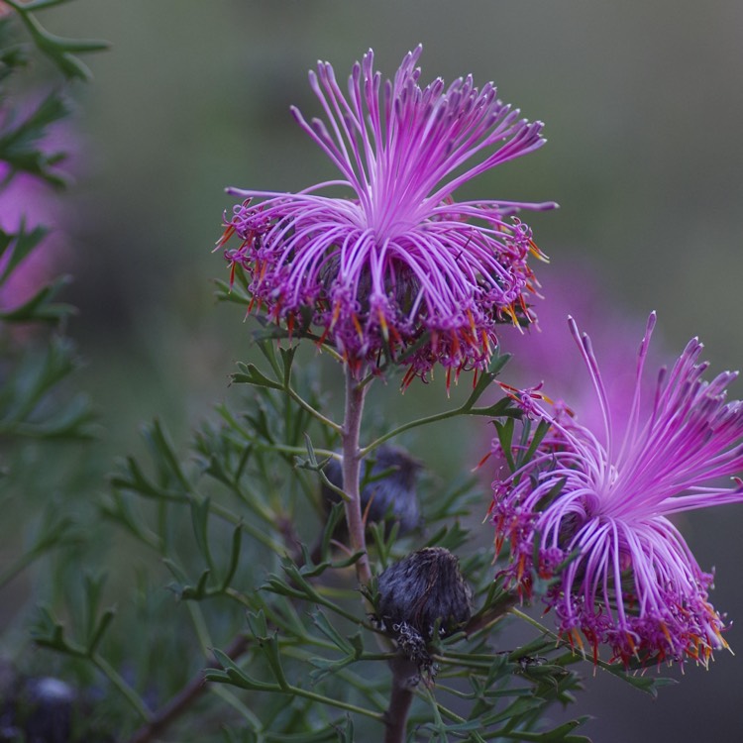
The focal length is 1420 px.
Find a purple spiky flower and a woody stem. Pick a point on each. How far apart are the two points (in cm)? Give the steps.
Purple spiky flower: at (396, 225), depth ≈ 25.2 cm
Woody stem: at (353, 473), depth ≈ 25.5 cm
Difference in the image plane ≈ 4.5 cm
Depth difference = 25.5 - 25.2 = 0.3 cm
Straight-line distance = √(difference in the image plane² + depth difference²) = √(4.5² + 0.3²) = 4.5 cm
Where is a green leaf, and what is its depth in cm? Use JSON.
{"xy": [254, 376], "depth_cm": 24.2}
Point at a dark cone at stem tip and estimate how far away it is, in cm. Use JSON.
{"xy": [384, 489], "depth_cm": 28.8}
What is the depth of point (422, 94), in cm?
24.8
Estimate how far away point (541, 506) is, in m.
0.24
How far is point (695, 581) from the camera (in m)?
0.25
